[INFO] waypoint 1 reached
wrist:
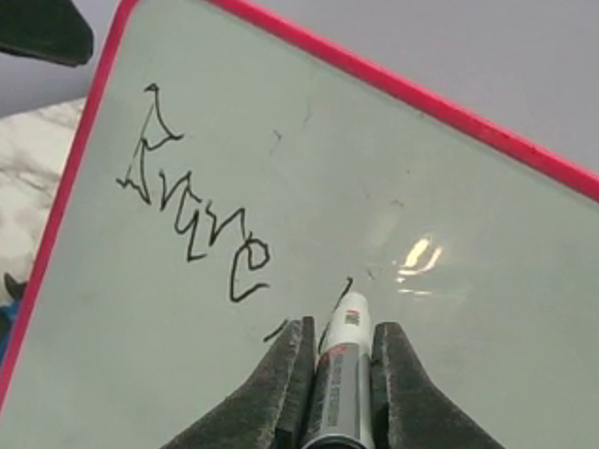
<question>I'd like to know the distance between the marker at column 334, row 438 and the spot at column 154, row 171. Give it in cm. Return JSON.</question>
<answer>{"estimate_cm": 19.9}</answer>
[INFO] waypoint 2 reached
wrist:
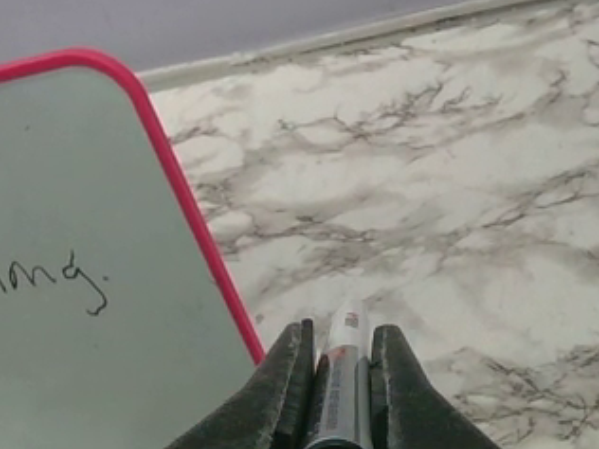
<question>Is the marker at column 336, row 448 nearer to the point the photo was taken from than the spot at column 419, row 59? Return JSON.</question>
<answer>{"estimate": true}</answer>
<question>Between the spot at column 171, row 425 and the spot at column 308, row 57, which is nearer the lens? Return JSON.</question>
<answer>{"estimate": "spot at column 171, row 425"}</answer>
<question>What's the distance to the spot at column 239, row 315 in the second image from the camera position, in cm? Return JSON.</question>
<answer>{"estimate_cm": 36.7}</answer>
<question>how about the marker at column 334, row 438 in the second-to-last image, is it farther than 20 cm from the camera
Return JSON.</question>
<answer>{"estimate": false}</answer>
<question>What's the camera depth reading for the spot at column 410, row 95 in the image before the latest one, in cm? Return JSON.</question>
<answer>{"estimate_cm": 22.6}</answer>
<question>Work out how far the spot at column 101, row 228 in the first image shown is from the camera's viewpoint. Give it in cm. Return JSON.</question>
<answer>{"estimate_cm": 29.4}</answer>
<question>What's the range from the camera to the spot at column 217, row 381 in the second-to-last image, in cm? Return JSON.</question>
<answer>{"estimate_cm": 26.9}</answer>
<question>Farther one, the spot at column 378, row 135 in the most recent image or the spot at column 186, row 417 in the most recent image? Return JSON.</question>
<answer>{"estimate": "spot at column 378, row 135 in the most recent image"}</answer>
